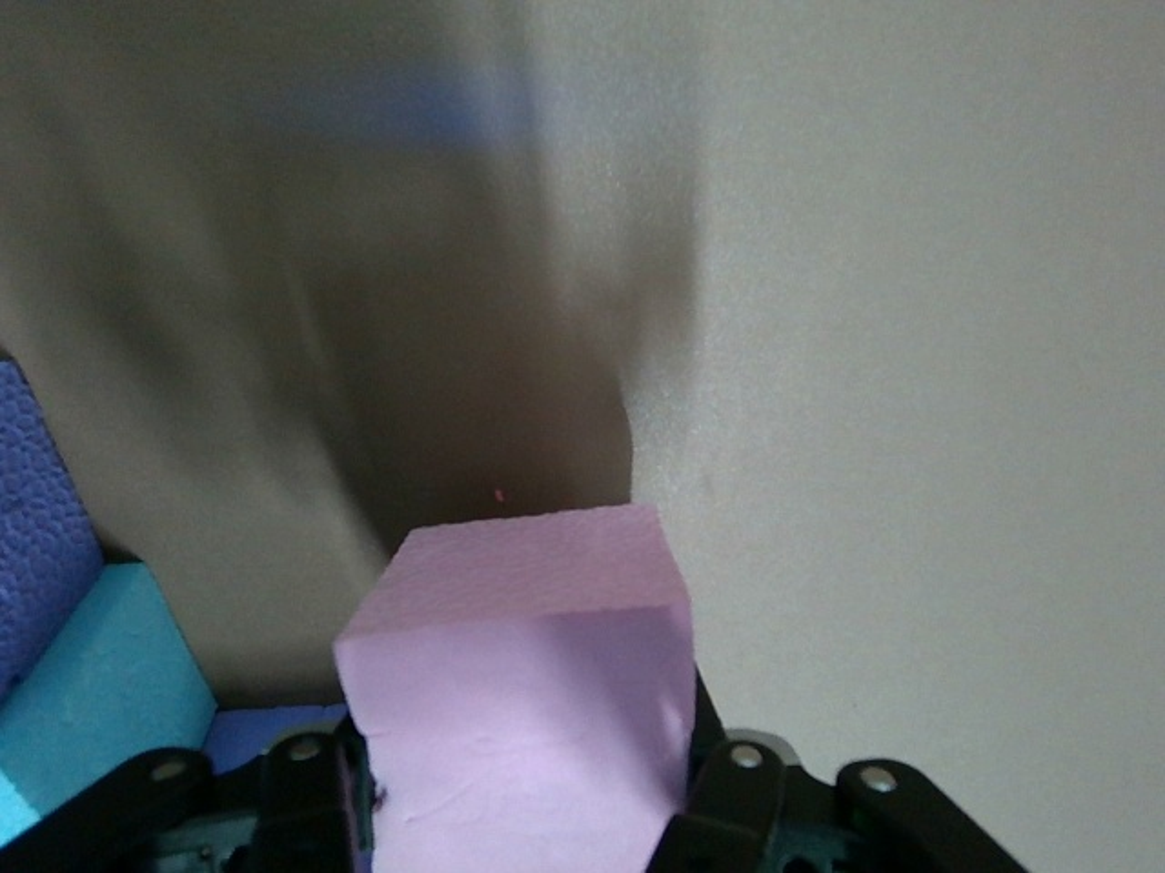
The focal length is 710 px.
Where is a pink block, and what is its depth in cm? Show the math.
Pixel: (516, 662)
Edges: (354, 716), (693, 683)
Size in the image = √((693 − 354)² + (716 − 683)²) = 341 px
True size ≈ 5.6 cm
Depth = focal length × true size ÷ size in the image = 710 × 5.6 ÷ 341 = 11.7 cm
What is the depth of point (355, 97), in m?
0.134
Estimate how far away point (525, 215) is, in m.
0.148
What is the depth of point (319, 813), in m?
0.094
